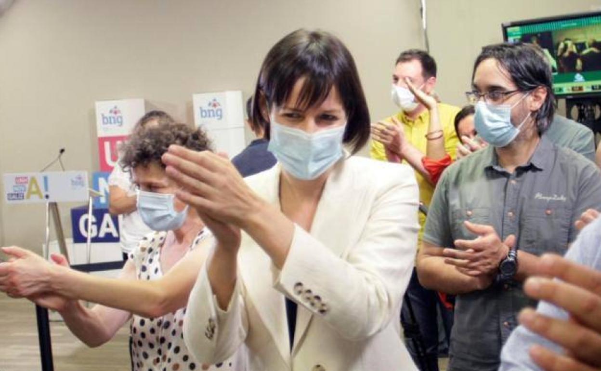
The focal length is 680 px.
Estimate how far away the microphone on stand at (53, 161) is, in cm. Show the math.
Endpoints: (64, 147), (42, 172)
Real size: about 34.9 cm
Size in pixels = sqrt((64 - 42)^2 + (172 - 147)^2) = 33 px
Depth = focal length * real size / size in pixels = 680 * 34.9 / 33 = 719.2 cm
